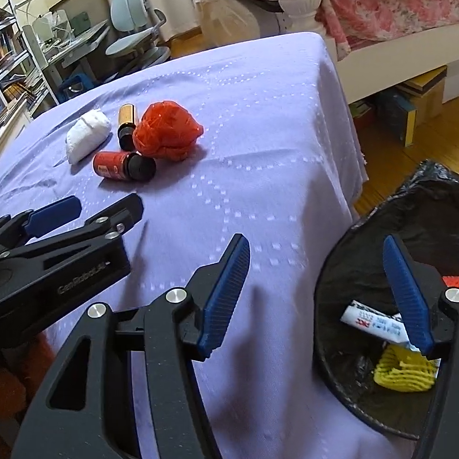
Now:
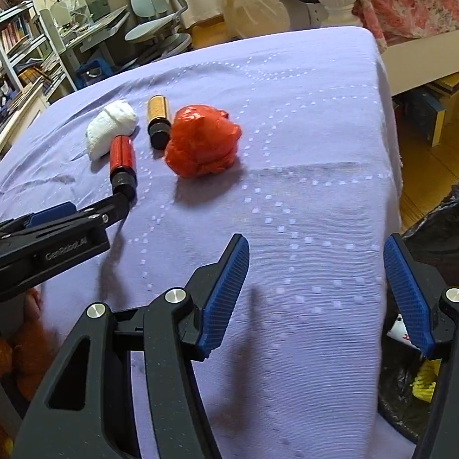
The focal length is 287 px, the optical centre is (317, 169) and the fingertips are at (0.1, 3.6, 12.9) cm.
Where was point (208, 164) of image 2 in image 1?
[166, 156]
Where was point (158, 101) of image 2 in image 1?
[128, 109]
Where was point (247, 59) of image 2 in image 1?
[207, 67]
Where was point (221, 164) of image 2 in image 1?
[174, 157]
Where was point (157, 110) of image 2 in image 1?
[126, 116]
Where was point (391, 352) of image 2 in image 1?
[349, 337]
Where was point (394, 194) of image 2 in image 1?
[328, 178]
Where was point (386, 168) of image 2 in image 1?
[314, 153]
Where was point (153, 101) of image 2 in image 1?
[123, 109]
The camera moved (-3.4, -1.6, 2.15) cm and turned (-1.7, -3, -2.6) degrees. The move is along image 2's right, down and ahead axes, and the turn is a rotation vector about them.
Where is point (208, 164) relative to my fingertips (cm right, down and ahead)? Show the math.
In image 1: (166, 156)
Lens distortion: too large to triangulate
Depth ~ 17.1 cm
Right of the camera ~ -6.8 cm
Down from the camera ~ -0.3 cm
Offset = (right, down, depth) - fingertips = (-6.8, -0.3, 17.1) - (0.1, 3.6, 12.9) = (-6.9, -3.9, 4.2) cm
Between the fingers? no
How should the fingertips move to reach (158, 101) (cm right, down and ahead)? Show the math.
In image 1: (128, 109)
Lens distortion: too large to triangulate
Depth ~ 24.3 cm
Right of the camera ~ -15.5 cm
Down from the camera ~ -6.6 cm
Offset = (right, down, depth) - fingertips = (-15.5, -6.6, 24.3) - (0.1, 3.6, 12.9) = (-15.6, -10.2, 11.4) cm
Between the fingers? no
